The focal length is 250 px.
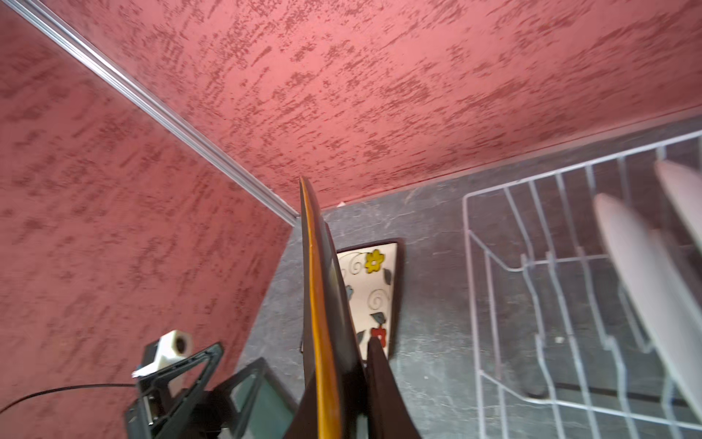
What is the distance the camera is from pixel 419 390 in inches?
13.72

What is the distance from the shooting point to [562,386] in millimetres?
267

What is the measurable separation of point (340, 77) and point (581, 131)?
0.407 metres

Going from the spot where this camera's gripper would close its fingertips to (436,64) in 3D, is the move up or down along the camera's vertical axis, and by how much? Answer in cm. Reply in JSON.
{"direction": "up", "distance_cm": 26.4}

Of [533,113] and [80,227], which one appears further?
[80,227]

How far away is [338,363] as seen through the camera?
0.230 feet

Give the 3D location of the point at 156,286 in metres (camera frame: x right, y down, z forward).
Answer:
(-0.444, 0.160, 0.576)

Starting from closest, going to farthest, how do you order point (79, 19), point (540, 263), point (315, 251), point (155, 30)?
point (315, 251) → point (540, 263) → point (155, 30) → point (79, 19)

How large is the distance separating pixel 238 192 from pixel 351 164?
38.4cm

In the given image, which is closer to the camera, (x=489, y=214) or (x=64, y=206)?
(x=489, y=214)

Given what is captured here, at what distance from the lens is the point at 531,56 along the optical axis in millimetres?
339

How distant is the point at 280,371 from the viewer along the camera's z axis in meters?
0.526

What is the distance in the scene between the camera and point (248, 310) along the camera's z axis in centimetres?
72.9

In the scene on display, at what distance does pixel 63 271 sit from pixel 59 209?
0.112 meters

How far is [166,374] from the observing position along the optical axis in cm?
24.6

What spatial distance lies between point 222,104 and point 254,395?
542 millimetres

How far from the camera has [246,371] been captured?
323 millimetres

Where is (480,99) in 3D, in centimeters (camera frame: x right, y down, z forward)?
(21.9, -17.4, 40.3)

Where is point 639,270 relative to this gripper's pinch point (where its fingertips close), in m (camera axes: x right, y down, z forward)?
(0.191, -0.015, 0.066)

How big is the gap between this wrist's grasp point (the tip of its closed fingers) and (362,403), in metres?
0.030

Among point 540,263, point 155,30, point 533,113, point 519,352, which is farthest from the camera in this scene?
point 155,30

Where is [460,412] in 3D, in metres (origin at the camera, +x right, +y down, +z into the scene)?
(0.143, 0.234, 0.309)

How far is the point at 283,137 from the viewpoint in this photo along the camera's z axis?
59.8 cm

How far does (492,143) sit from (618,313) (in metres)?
0.299

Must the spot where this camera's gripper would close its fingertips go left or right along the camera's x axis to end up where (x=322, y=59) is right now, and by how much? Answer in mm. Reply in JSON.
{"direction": "left", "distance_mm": 41}

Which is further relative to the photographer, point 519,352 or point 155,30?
point 155,30
